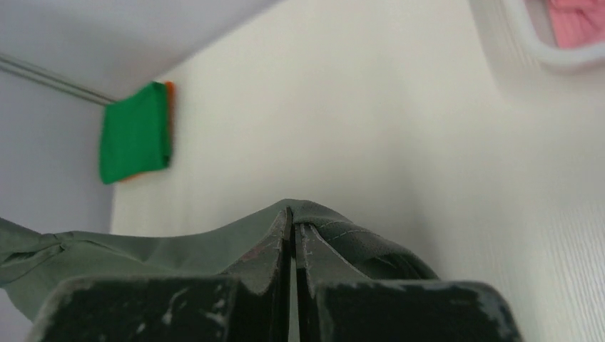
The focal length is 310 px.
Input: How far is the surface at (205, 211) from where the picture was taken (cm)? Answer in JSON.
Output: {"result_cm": 60.9}
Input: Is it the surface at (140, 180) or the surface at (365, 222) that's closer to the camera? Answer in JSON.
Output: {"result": "surface at (365, 222)"}
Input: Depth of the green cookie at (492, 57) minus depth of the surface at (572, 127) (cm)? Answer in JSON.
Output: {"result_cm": null}
